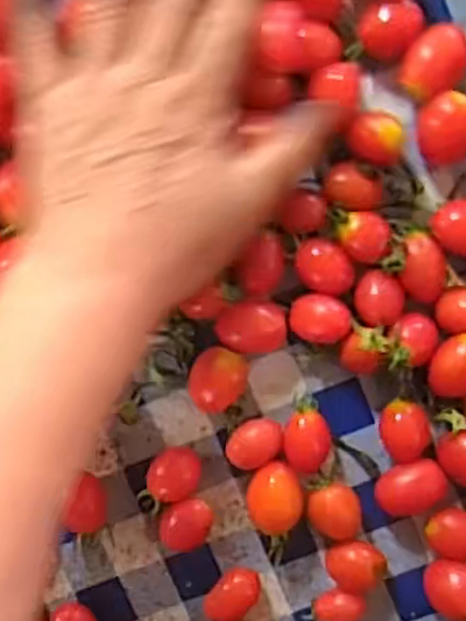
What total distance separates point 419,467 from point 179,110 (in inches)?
7.33

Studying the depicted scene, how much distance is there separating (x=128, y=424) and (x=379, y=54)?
20.3 cm

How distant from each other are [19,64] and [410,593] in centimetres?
29.2

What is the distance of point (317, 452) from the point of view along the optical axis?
37.2cm

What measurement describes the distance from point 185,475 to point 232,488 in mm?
26

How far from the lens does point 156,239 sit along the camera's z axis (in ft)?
1.074

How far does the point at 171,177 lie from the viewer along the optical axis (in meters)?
0.334

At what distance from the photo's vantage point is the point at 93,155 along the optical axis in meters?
0.337

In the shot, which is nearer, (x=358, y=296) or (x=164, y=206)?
(x=164, y=206)

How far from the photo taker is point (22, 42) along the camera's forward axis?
14.20 inches

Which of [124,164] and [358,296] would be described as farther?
[358,296]

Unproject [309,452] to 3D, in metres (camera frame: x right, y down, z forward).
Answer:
(0.035, 0.065, 0.372)

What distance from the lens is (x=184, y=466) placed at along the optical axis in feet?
1.252

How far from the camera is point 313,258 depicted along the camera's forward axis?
0.374 meters

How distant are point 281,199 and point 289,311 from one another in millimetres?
51

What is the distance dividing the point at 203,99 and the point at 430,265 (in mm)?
119

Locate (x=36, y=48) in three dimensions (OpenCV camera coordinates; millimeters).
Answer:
(-78, -104, 359)

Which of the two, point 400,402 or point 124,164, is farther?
point 400,402

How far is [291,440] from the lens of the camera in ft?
1.224

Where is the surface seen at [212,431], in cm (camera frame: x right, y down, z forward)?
(-1.0, 5.8, 39.1)

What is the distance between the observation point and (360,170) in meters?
0.367
